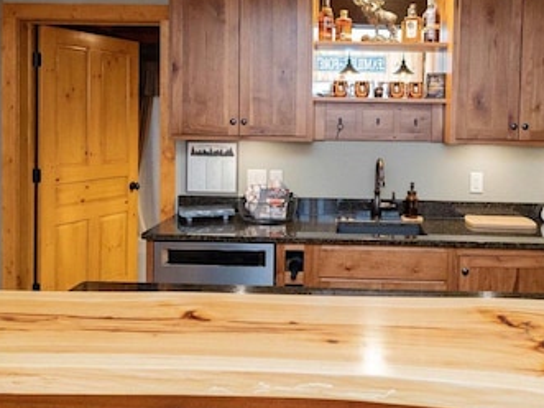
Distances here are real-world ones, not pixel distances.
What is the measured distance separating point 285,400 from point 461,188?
2.50 meters

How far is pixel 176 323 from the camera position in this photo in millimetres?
1183

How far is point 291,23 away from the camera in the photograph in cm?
290

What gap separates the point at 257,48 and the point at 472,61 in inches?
48.9

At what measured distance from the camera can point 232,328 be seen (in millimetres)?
1148

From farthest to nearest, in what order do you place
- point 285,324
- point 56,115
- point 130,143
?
point 130,143 → point 56,115 → point 285,324

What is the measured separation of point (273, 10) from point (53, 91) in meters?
1.70

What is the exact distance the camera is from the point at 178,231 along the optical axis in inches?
116

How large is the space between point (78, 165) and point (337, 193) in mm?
1914

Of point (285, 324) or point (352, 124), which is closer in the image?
point (285, 324)

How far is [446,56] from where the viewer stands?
2966 mm

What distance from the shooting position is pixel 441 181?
3286mm

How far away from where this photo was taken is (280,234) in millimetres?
2898

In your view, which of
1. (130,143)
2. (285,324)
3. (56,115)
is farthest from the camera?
(130,143)

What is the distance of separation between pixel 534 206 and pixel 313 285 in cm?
153

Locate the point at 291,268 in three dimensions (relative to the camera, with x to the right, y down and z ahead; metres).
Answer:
(0.12, 0.33, 2.85)

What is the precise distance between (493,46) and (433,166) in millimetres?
848

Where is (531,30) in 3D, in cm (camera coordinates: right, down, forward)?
(148, -98, 274)

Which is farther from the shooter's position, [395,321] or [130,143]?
[130,143]

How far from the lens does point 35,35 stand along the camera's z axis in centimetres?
352

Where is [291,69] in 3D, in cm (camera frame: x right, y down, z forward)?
(12, -78, 294)

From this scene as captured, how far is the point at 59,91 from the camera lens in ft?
12.2

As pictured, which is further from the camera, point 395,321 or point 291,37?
point 291,37
